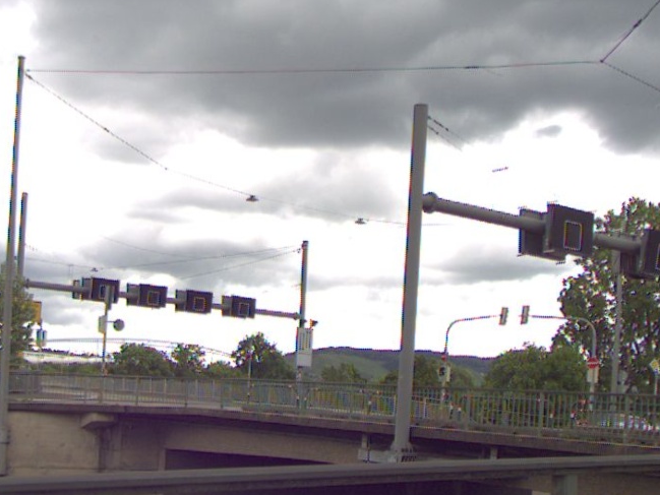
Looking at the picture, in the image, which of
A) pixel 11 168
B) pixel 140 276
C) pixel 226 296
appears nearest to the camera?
pixel 11 168

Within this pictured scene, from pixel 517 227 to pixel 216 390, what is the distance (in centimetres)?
1052

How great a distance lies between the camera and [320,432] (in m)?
30.3

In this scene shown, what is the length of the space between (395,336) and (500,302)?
3586 cm

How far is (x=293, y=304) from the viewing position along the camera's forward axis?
64296 mm

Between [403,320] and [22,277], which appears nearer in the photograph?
[403,320]

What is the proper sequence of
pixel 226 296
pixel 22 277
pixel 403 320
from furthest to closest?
1. pixel 226 296
2. pixel 22 277
3. pixel 403 320

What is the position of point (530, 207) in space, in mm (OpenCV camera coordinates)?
(5504, -1006, 29799)

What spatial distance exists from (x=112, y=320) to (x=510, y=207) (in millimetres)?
15161

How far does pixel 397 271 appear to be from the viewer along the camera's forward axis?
1019 inches

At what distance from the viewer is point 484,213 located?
28.0 meters

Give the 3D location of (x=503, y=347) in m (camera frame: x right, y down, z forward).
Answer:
(12.71, 7.23, 77.21)

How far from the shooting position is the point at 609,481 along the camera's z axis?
74.5 ft

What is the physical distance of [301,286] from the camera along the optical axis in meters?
65.0

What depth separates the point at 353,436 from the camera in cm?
2922

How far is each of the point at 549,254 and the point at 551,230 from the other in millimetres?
1512

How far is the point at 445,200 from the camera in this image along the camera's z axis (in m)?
26.8

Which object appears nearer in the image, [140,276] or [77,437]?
[77,437]

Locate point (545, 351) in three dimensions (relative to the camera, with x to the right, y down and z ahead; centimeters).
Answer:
(1541, 736, 7577)

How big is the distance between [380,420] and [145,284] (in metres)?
33.1

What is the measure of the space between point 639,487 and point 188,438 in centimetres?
1794

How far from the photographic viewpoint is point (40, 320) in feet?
174
